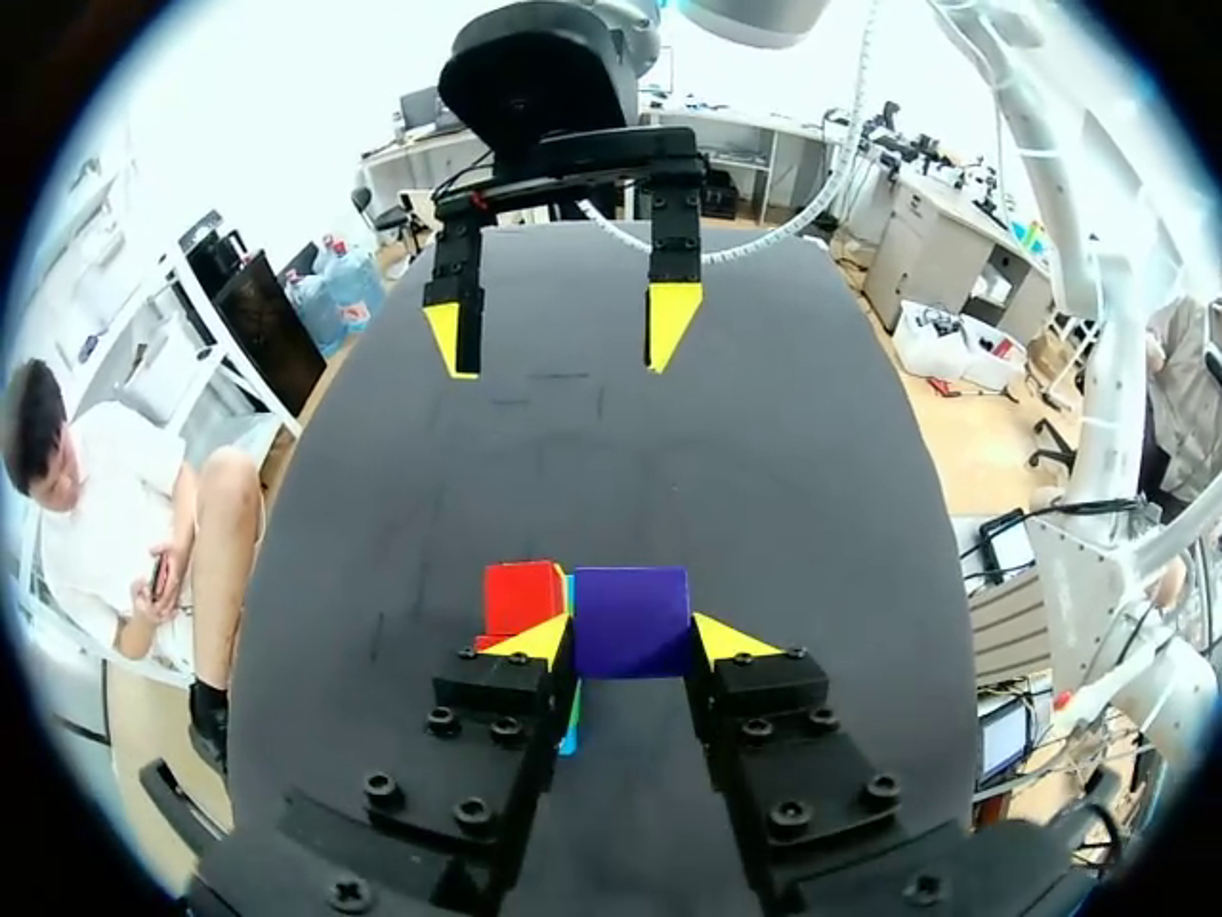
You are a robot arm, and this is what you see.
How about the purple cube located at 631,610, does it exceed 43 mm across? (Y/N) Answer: N
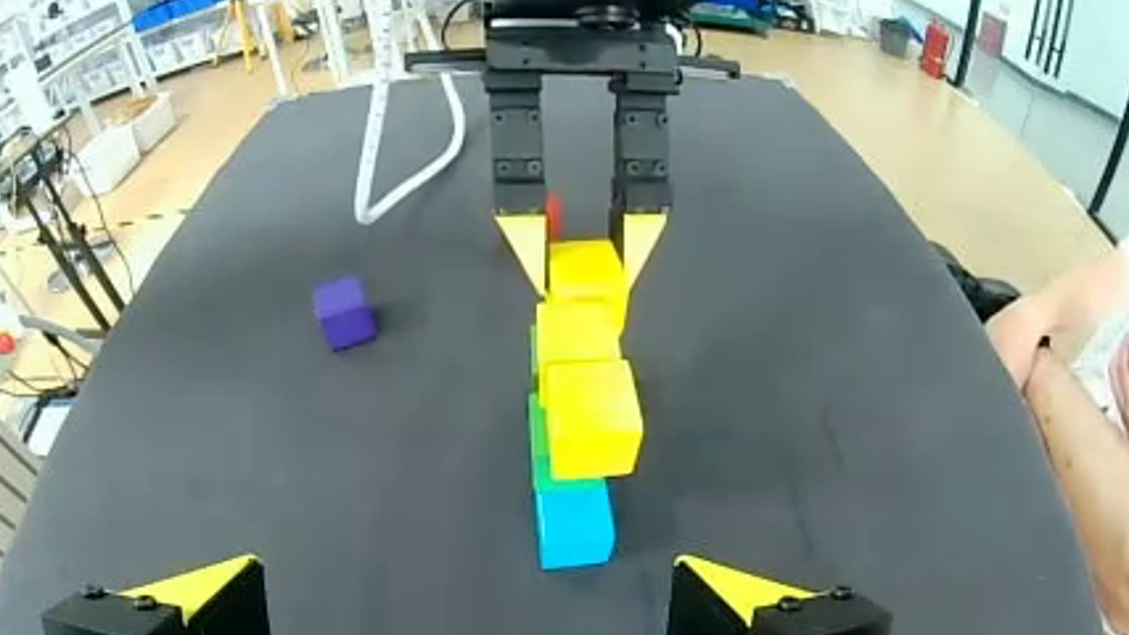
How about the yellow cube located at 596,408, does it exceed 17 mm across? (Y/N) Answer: Y
